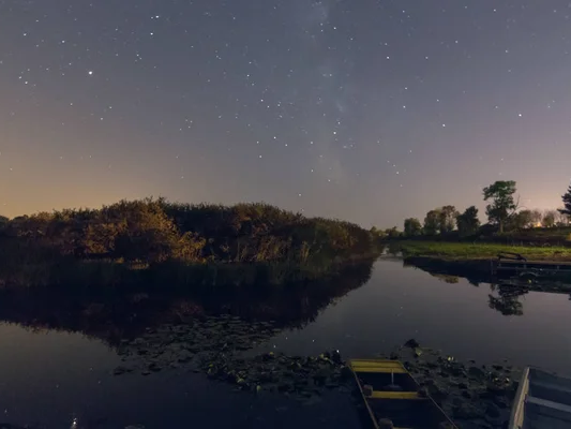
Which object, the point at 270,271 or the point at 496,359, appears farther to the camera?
the point at 270,271

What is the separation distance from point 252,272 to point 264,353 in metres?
17.4

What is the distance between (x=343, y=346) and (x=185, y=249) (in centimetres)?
2222

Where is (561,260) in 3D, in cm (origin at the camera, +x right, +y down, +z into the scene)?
(3370, 559, 4183)

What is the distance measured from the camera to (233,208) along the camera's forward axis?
1627 inches

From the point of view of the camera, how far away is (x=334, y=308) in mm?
26052

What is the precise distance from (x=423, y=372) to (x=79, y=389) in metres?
12.4

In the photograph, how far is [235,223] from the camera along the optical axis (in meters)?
39.2

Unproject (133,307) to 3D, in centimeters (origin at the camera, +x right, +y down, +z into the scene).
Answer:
(-1057, 647, 2474)

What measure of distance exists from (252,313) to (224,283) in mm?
9078

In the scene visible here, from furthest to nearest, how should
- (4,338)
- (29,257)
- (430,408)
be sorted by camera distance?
(29,257), (4,338), (430,408)

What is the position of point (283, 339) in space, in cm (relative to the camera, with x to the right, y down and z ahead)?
(-10, 652, 1830)

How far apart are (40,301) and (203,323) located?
14.2 metres

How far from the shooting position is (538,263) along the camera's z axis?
3816cm

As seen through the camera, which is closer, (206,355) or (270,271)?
(206,355)

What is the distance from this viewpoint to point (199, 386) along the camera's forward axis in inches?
500

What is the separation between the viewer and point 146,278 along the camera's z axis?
32444 mm

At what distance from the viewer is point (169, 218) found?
40.4 m

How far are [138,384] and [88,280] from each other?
22.1 meters

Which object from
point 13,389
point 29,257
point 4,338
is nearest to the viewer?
point 13,389

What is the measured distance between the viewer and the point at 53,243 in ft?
111

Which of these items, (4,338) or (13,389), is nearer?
(13,389)

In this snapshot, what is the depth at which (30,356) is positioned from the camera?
52.1ft
